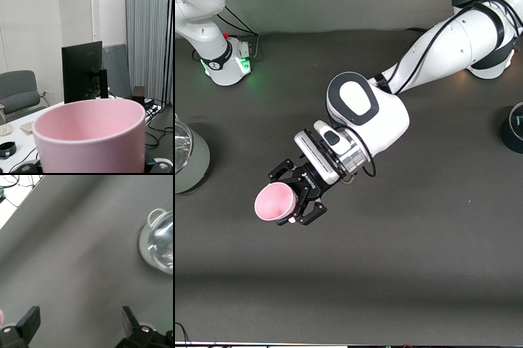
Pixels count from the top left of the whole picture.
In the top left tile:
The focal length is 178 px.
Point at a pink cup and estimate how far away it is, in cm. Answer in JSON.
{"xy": [91, 144], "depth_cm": 8.2}
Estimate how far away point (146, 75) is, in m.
2.54
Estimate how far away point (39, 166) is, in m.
0.12
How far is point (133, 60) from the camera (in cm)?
260.1
